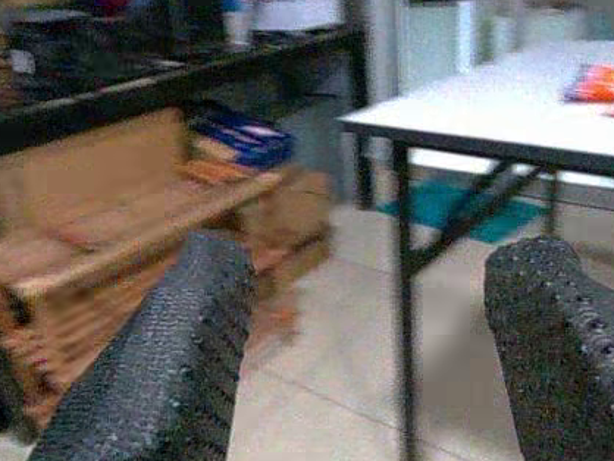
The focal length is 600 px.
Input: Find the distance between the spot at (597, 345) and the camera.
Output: 6.9 cm.
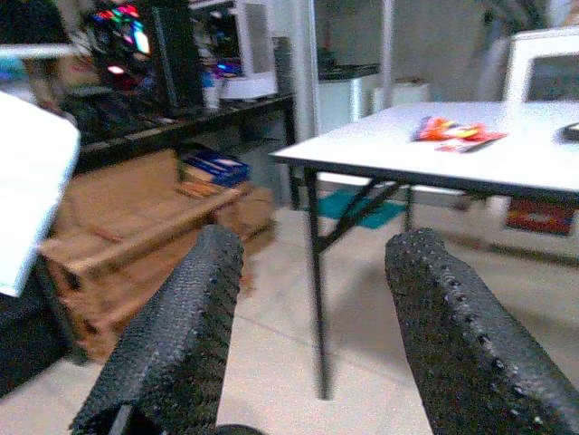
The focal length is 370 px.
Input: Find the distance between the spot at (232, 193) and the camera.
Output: 119.1 cm.
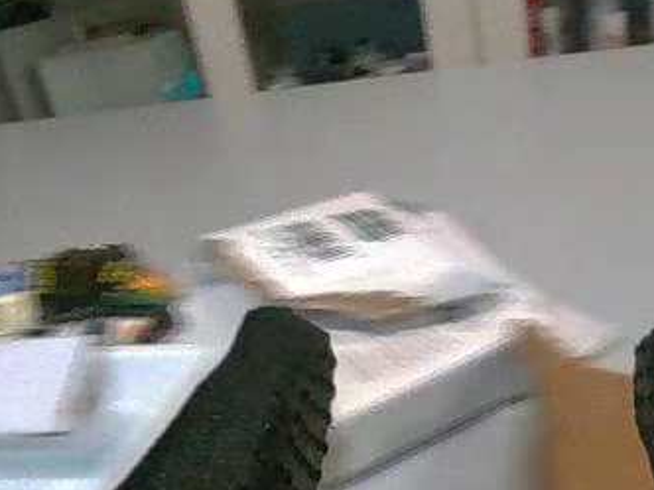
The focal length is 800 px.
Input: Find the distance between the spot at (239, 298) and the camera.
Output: 27.0 cm.
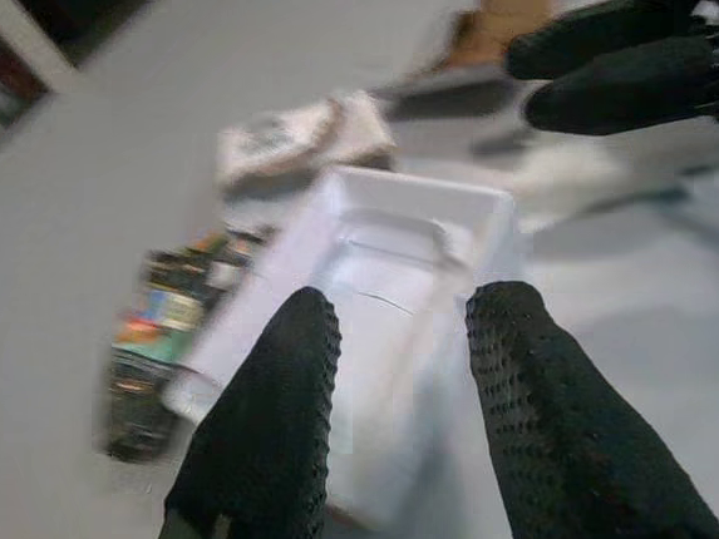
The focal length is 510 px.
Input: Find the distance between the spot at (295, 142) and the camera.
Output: 28.9 cm.
